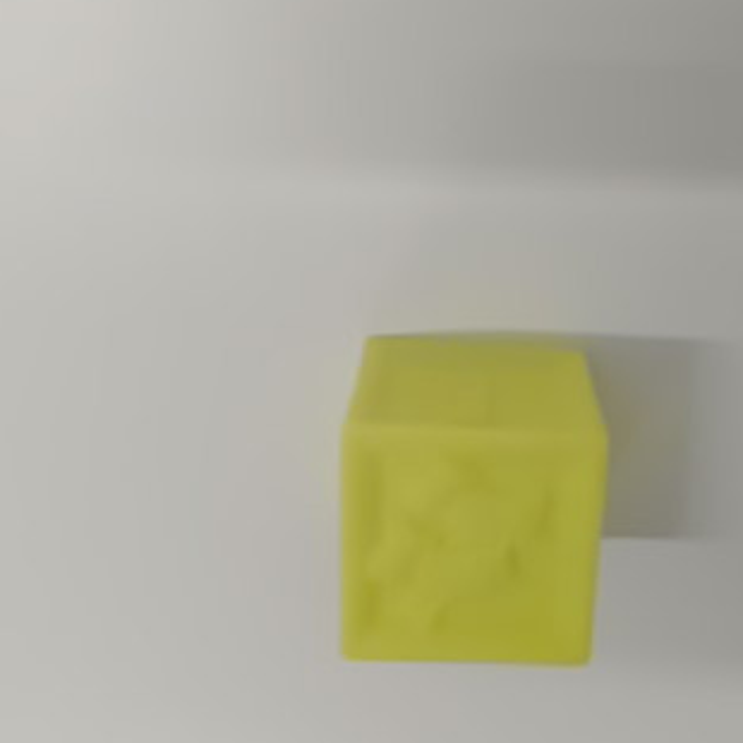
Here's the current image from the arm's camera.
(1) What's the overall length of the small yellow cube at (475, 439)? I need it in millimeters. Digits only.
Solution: 75
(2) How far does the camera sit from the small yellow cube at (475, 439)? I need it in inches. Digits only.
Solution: 9.7
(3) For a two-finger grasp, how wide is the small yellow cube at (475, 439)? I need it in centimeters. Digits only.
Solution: 5.3
